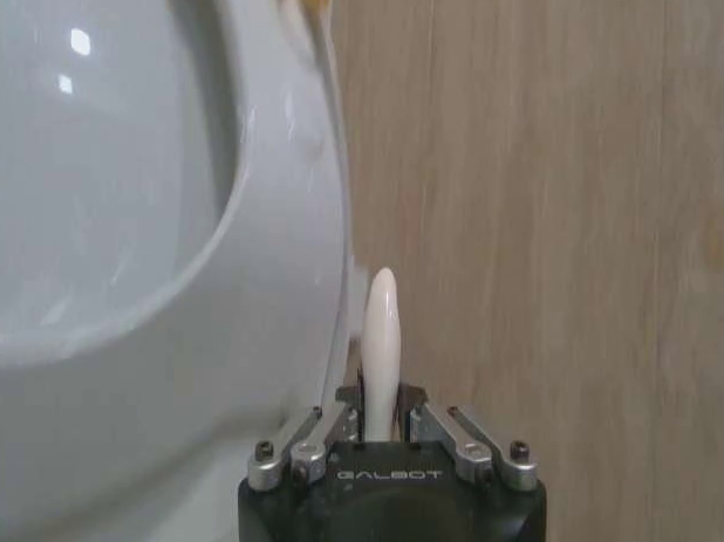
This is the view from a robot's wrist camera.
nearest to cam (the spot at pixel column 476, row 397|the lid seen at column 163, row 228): the lid seen at column 163, row 228
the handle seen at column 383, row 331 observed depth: 0.207 metres
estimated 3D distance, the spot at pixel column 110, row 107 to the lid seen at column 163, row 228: 0.066 metres
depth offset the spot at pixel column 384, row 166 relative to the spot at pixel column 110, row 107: 0.415 metres
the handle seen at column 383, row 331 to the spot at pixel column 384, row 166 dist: 0.481 metres
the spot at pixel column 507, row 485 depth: 0.125 metres
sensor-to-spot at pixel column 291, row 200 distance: 0.257 metres
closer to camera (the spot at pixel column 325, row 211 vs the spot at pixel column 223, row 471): the spot at pixel column 223, row 471
